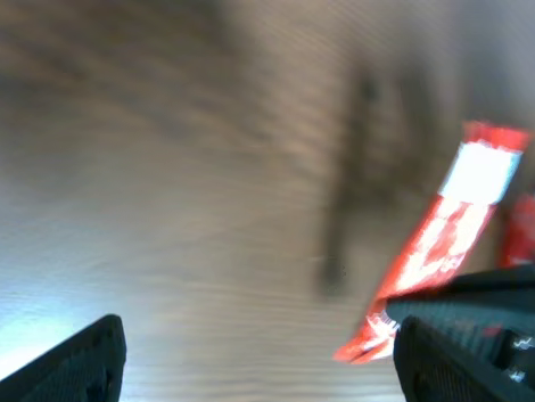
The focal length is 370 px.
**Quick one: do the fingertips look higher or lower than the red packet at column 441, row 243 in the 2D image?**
The fingertips are lower in the 2D image.

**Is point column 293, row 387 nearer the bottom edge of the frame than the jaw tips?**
Yes.

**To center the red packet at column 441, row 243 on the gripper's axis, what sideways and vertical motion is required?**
It's 3.7 in right and 1.1 in down in the gripper's frame.

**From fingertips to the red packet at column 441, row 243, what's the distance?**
5.3 in away.

